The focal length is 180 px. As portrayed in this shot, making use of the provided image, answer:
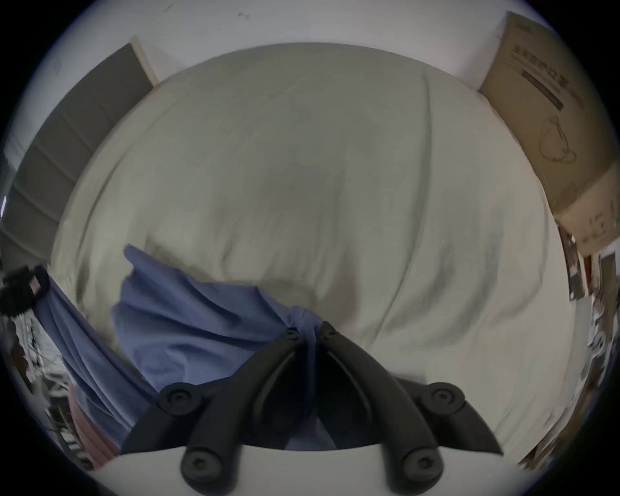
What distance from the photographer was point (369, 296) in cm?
11.3

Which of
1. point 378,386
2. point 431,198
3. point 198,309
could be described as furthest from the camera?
point 431,198

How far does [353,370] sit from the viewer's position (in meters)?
0.060

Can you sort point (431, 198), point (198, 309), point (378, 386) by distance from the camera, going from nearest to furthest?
point (378, 386), point (198, 309), point (431, 198)

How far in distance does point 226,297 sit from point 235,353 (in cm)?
3.9

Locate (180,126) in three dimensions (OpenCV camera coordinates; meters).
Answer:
(-0.200, -0.188, 0.194)

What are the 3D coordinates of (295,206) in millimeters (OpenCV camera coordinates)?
(-11, -32, 135)

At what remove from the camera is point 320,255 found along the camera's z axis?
0.123m

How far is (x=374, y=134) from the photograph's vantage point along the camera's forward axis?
0.158m

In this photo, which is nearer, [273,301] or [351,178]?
[273,301]

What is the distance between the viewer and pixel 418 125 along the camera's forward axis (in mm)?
166

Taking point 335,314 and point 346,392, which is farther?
point 335,314

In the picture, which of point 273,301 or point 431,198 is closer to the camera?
point 273,301

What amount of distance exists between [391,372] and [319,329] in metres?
0.062

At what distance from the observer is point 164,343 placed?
0.100 m

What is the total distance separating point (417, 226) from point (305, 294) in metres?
0.098

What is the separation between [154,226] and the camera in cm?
14.1

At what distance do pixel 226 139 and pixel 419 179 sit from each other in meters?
0.202

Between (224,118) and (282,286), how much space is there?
0.228 meters

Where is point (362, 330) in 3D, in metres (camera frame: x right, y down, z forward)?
(0.034, 0.052, 0.107)

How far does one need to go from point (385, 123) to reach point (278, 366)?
0.236 m

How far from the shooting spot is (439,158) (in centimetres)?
14.8

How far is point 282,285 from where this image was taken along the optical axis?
119 mm
